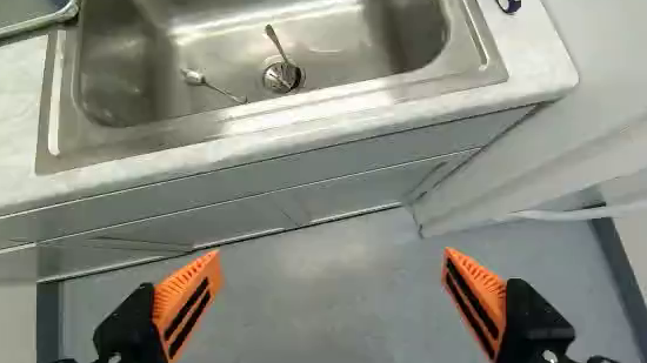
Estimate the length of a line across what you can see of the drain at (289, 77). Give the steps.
Real size ≈ 9.3 cm
Edges: (262, 77), (304, 77)
Size in pixels = 304 − 262 = 42 px
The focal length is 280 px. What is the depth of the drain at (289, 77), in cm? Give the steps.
Depth = focal length × real size ÷ size in pixels = 280 × 9.3 ÷ 42 = 62.0 cm
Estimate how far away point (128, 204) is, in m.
0.441
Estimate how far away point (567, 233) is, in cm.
120.5
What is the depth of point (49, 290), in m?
1.118
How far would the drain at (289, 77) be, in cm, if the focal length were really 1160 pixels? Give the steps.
Depth = focal length × real size ÷ size in pixels = 1160 × 9.3 ÷ 42 = 256.9 cm
